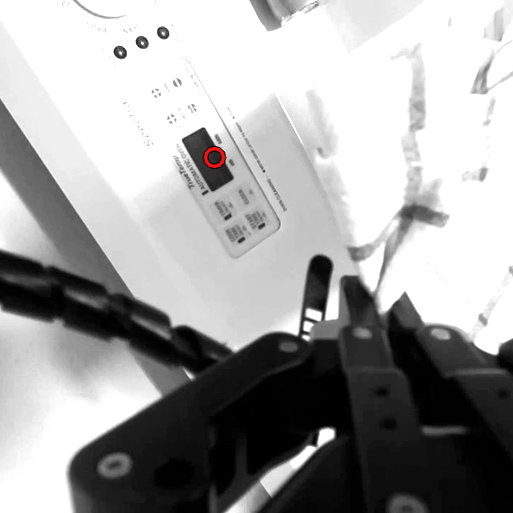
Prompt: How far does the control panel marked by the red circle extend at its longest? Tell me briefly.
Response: My estimate is 14.6 centimeters.

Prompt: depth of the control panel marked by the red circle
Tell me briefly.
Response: About 39.3 centimeters.

